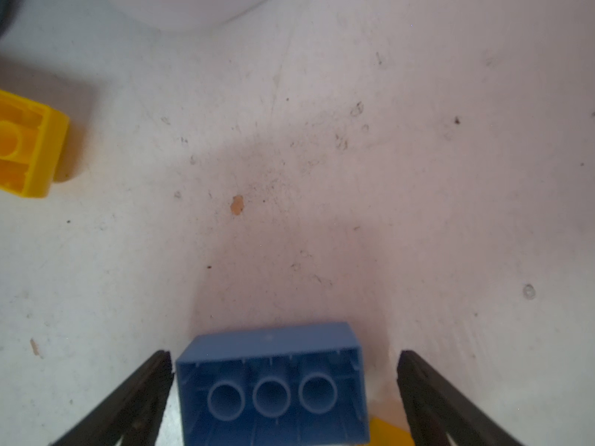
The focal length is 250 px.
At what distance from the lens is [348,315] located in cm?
10.9

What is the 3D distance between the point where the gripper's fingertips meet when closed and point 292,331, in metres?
0.013

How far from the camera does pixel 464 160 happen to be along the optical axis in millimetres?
109

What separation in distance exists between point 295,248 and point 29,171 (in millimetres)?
101

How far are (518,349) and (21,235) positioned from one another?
0.220m

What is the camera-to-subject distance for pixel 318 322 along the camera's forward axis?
109mm

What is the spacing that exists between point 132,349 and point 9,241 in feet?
0.236

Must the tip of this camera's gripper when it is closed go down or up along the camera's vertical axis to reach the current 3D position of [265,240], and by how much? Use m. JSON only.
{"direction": "up", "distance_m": 0.043}

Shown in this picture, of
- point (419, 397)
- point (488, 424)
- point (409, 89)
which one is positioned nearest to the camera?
point (488, 424)

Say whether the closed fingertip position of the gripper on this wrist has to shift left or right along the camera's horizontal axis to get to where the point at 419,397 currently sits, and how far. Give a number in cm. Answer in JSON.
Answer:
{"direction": "right", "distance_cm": 4.8}

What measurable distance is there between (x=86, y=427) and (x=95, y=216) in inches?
3.05

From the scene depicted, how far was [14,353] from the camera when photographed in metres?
0.104

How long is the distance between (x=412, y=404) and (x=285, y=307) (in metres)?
0.056

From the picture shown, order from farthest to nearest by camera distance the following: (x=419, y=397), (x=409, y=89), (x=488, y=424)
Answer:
(x=409, y=89) > (x=419, y=397) > (x=488, y=424)

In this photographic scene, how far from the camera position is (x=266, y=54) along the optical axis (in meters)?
0.106

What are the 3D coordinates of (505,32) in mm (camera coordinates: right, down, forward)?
(85, -73, 109)

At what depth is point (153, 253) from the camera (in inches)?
4.15

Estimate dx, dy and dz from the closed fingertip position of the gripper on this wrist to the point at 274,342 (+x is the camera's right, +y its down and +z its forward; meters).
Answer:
(-0.002, -0.007, 0.002)

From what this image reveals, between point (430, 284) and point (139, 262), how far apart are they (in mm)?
125

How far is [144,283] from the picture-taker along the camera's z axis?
0.106 metres

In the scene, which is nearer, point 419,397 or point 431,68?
point 419,397

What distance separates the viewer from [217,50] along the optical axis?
10.5cm

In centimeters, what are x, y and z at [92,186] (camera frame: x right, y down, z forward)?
(-9.0, -1.5, 10.4)

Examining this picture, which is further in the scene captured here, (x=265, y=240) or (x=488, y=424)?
(x=265, y=240)

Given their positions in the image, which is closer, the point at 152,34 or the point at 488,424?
the point at 488,424

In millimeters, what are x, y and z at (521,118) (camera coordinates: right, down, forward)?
(92, -41, 110)

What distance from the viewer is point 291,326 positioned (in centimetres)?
10.9
